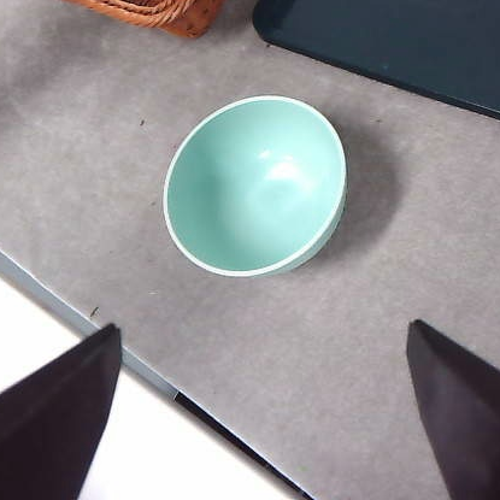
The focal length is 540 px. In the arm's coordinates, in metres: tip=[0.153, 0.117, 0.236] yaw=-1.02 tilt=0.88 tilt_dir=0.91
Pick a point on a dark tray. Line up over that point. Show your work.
Dark tray: pixel (446, 17)
Going straight down, the gripper lands at: (412, 416)
Gap right in the picture: about 0.053 m
Gap up in the picture: about 0.261 m
Picture right, in the arm's axes = (cos(yaw), sin(yaw)) = (cos(-1.02), sin(-1.02)) = (0.523, -0.852)
Picture up, in the arm's axes = (-sin(yaw), cos(yaw)) = (0.852, 0.523)
Move = gap right * picture right + gap up * picture up = 0.053 * (0.523, -0.852) + 0.261 * (0.852, 0.523) = (0.250, 0.091) m
Target = tip + move = (0.153, 0.117) + (0.250, 0.091) = (0.403, 0.208) m
Distance to move = sqrt(0.250^2 + 0.091^2) = 0.266 m
Already lined up (within 0.02 m)? 0.266 >= 0.02, so no
